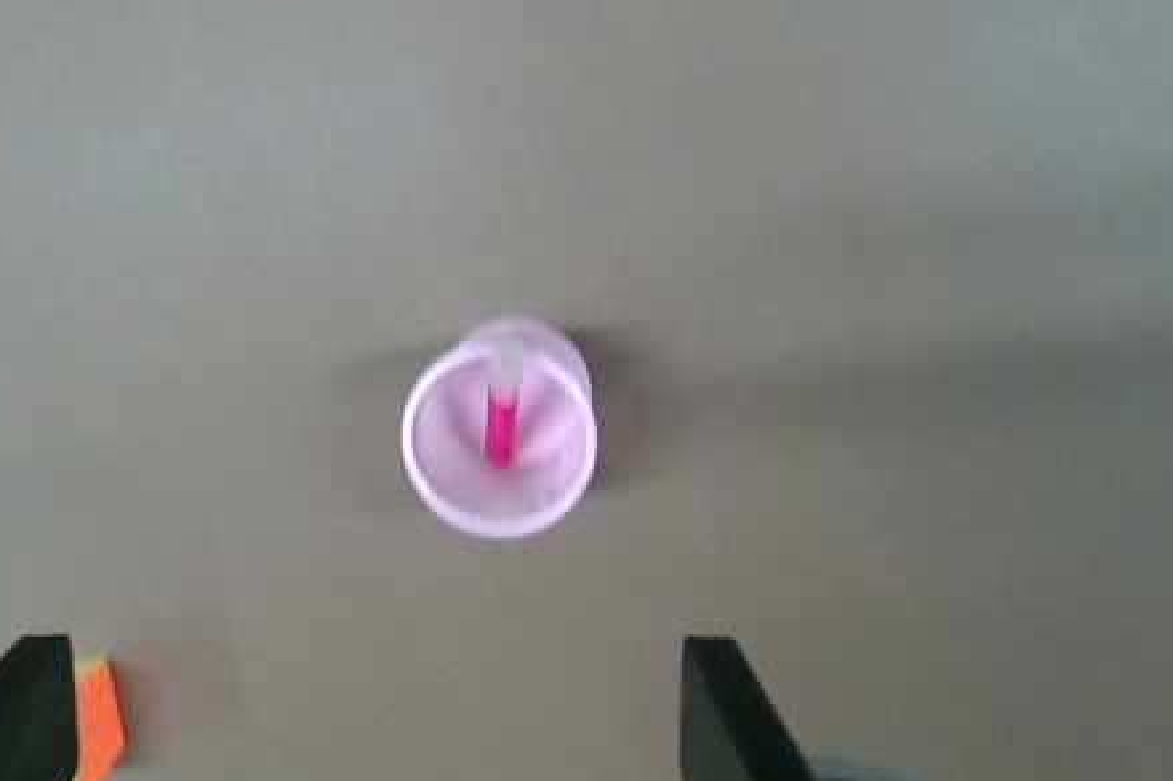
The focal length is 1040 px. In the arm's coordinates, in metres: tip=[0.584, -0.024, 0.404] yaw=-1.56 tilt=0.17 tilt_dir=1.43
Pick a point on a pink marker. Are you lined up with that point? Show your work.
Pink marker: pixel (505, 358)
Where the gripper would land: (552, 378)
Error right in the picture ~ -0.014 m
Error up in the picture ~ 0.021 m
Picture right, in the arm's axes = (cos(yaw), sin(yaw)) = (cos(-1.56), sin(-1.56)) = (0.011, -1.000)
Picture up, in the arm's axes = (-sin(yaw), cos(yaw)) = (1.000, 0.011)
Move = error right * picture right + error up * picture up = -0.014 * (0.011, -1.000) + 0.021 * (1.000, 0.011) = (0.021, 0.014) m
Goal = tip + move = (0.584, -0.024) + (0.021, 0.014) = (0.605, -0.010) m
Distance to move = sqrt(0.021**2 + 0.014**2) = 0.025 m
Lined up (within 0.02 m)? 0.025 >= 0.02, so no
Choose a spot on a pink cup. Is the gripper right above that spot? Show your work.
Pink cup: pixel (486, 499)
Where the gripper would land: (552, 378)
Error right in the picture ~ -0.030 m
Error up in the picture ~ -0.055 m
Picture right, in the arm's axes = (cos(yaw), sin(yaw)) = (cos(-1.56), sin(-1.56)) = (0.011, -1.000)
Picture up, in the arm's axes = (-sin(yaw), cos(yaw)) = (1.000, 0.011)
Move = error right * picture right + error up * picture up = -0.030 * (0.011, -1.000) + (-0.055) * (1.000, 0.011) = (-0.055, 0.029) m
Goal = tip + move = (0.584, -0.024) + (-0.055, 0.029) = (0.529, 0.005) m
Distance to move = sqrt((-0.055)**2 + 0.029**2) = 0.062 m
Lined up (within 0.02 m)? 0.062 >= 0.02, so no
